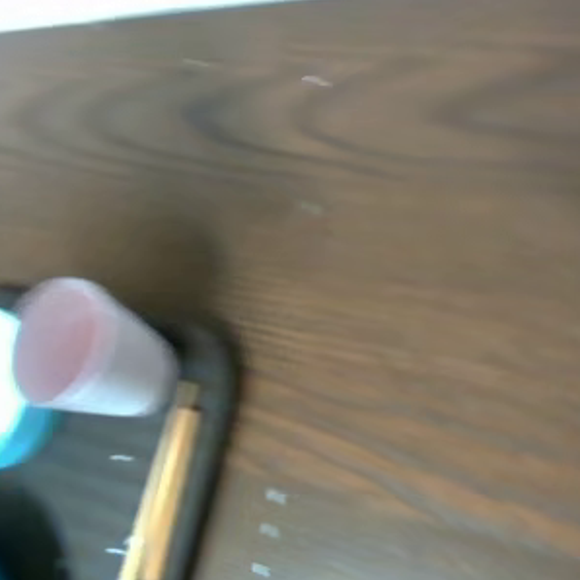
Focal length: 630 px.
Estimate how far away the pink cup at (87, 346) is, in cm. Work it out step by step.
True span ≈ 9.5 cm
Endpoints: (17, 339), (174, 355)
Span in the image = √((174 - 17)² + (355 - 339)²) = 158 px
Depth = focal length × true span / span in the image = 630 × 9.5 / 158 = 37.9 cm
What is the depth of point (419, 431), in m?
0.35
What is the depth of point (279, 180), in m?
0.44
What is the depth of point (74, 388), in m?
0.35
